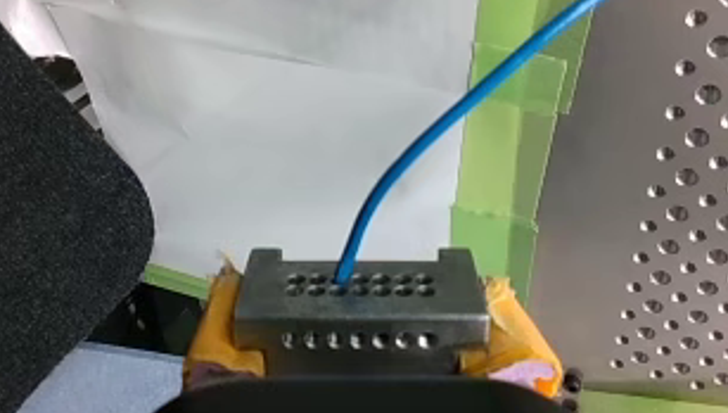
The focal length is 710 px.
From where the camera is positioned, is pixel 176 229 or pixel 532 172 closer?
pixel 532 172

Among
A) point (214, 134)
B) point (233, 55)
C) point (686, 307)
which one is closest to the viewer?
point (686, 307)

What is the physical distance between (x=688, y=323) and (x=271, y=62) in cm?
24.2

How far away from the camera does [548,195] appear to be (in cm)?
33.6

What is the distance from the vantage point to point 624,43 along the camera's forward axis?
0.902ft

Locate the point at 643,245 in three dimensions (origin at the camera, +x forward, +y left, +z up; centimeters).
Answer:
(33.2, -12.8, -1.8)

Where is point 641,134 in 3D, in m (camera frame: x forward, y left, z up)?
(0.296, -0.114, 0.030)

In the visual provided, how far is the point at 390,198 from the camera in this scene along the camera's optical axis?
37.8cm

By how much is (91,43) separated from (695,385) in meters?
0.392

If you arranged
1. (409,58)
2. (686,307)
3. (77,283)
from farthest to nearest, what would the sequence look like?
(77,283) > (686,307) > (409,58)

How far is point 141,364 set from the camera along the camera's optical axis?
481 mm

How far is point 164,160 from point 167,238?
6.3cm

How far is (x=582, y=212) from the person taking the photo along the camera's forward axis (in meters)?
0.334

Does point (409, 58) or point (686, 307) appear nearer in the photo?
point (409, 58)

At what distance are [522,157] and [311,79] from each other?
10.9cm

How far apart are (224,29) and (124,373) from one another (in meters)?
0.258

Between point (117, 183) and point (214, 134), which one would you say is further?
point (117, 183)

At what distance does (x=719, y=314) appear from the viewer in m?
0.340

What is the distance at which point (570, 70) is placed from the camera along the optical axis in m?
0.291

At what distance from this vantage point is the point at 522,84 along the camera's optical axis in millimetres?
303

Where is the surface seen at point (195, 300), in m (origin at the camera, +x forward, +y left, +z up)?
(0.956, 0.227, -0.126)

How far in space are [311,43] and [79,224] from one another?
22.4 centimetres

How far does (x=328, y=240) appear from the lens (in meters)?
0.421
